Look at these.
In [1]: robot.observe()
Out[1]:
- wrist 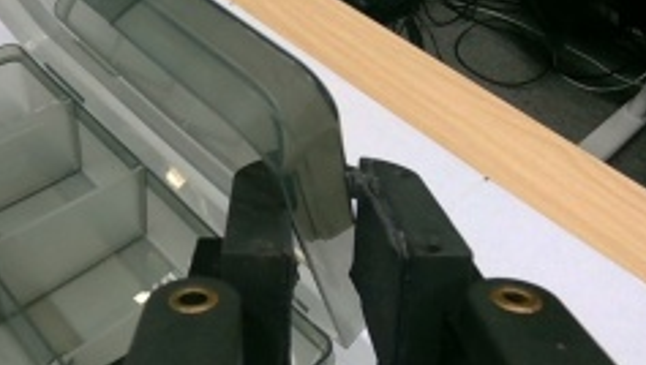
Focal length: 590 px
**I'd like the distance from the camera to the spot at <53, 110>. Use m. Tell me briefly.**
About 0.232 m from the camera.

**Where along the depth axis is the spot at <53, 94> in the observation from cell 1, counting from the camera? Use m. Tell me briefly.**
Its depth is about 0.246 m.

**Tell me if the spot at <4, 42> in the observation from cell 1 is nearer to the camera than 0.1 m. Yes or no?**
no

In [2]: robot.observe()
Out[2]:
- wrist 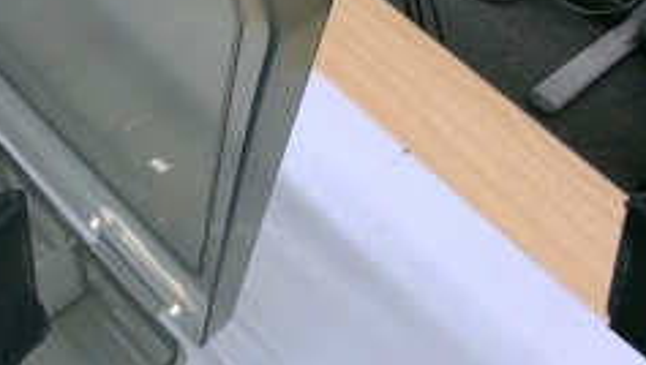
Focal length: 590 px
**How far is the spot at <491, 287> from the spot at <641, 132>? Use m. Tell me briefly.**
It's about 1.255 m.

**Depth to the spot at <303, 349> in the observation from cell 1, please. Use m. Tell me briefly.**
Maybe 0.182 m.

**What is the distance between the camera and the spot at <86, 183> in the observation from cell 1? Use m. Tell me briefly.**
Estimated at 0.258 m.

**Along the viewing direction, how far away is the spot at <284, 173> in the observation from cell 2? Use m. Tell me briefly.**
The depth is 0.261 m.

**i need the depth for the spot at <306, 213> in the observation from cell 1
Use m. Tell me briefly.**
Depth: 0.093 m.

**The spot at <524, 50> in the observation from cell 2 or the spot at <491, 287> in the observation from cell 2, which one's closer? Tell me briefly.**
Looks like the spot at <491, 287> in the observation from cell 2.

